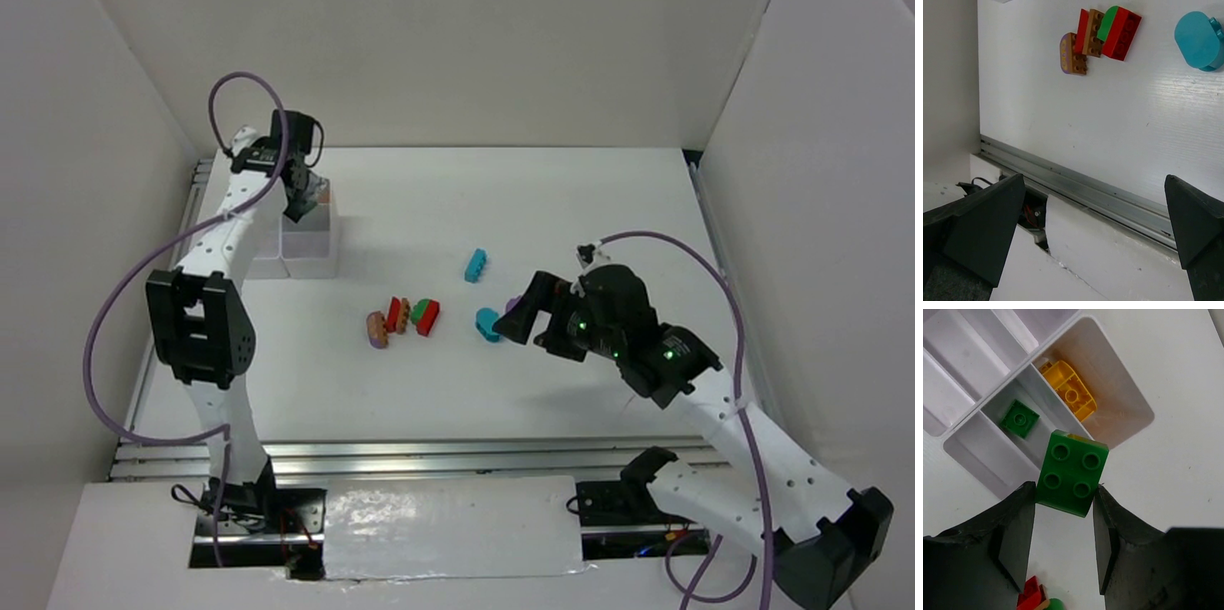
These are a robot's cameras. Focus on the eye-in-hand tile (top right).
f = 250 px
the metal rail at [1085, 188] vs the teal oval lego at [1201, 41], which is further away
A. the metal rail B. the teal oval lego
A
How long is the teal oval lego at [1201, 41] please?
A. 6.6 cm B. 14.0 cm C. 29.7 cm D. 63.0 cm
A
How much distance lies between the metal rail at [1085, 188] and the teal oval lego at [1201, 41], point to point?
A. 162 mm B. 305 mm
B
